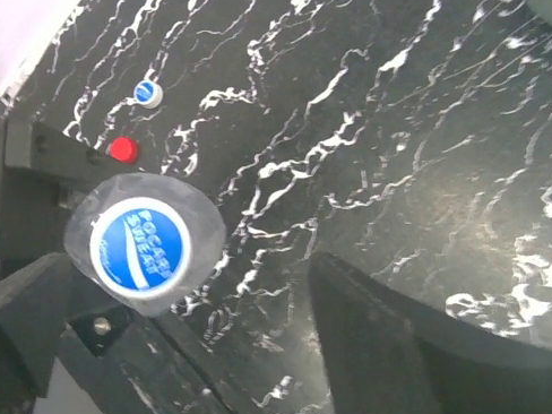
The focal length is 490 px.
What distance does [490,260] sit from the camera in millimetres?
460

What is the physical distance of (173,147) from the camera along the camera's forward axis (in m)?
0.553

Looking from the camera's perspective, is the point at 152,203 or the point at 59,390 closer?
the point at 152,203

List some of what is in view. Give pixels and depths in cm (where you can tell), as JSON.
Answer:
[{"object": "red cap", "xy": [122, 149]}, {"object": "blue cap", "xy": [139, 246], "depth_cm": 13.3}, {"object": "blurred blue-and-white cap", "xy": [146, 93], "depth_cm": 55.8}]

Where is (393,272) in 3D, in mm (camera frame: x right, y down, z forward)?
(106, 60, 479)

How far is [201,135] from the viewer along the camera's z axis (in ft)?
1.789

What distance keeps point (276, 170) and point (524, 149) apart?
221mm

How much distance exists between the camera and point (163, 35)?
571 millimetres

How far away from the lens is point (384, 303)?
10.3 centimetres

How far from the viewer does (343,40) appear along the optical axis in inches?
20.22

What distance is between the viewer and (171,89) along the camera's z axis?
561 mm

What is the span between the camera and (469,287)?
0.462 metres

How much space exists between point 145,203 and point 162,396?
451 millimetres

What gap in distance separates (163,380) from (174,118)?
11.62 inches

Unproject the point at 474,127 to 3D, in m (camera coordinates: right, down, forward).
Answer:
(0.176, -0.072, 0.474)

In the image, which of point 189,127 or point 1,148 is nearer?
point 1,148

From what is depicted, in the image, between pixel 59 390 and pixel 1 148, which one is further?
pixel 59 390

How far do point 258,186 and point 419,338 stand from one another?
1.445 ft
